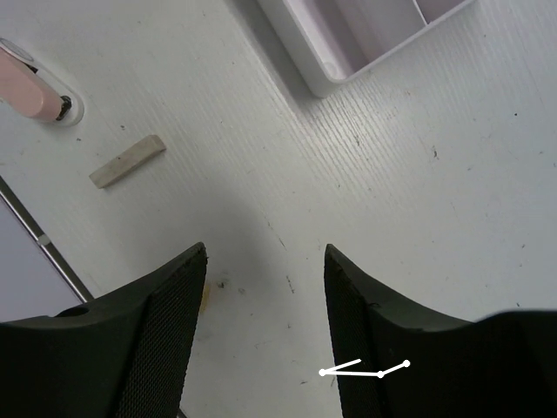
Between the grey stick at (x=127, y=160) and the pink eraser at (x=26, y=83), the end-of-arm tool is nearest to the grey stick.
